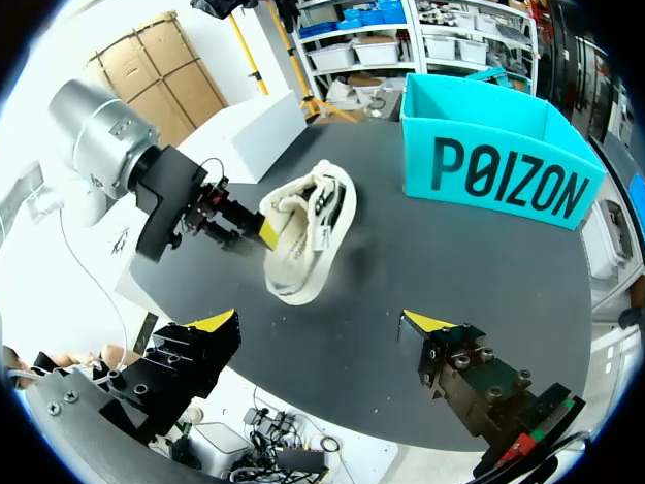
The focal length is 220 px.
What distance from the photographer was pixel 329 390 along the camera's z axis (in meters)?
0.23

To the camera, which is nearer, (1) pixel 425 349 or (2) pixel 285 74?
(1) pixel 425 349

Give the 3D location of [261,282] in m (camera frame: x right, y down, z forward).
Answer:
(-0.102, 0.068, 0.351)

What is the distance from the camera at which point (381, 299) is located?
28.1cm

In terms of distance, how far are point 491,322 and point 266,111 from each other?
637 mm

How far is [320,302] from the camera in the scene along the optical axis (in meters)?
0.30

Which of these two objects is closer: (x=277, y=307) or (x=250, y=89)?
(x=277, y=307)

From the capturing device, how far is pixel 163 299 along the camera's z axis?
0.40 m

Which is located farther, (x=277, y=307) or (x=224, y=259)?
(x=224, y=259)

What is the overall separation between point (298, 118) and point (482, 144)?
54.3cm

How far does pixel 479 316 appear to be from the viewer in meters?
0.22

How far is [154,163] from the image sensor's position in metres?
0.16

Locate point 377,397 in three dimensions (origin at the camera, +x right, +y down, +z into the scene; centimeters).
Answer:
(6.7, 18.9, 20.9)

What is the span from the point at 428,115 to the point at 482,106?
15.2cm

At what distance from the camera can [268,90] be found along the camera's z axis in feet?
6.12

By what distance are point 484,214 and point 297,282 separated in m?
0.33

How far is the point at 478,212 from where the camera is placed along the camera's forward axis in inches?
12.08

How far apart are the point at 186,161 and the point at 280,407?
3.171 ft

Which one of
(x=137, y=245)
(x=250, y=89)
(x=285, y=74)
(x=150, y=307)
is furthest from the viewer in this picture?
(x=285, y=74)

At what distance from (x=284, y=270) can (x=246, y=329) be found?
0.12 meters

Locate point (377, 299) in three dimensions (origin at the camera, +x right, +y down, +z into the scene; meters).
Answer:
(0.074, 0.079, 0.283)

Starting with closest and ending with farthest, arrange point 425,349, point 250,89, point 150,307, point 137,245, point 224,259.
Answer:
point 425,349 < point 137,245 < point 224,259 < point 150,307 < point 250,89

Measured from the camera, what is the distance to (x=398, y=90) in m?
1.52
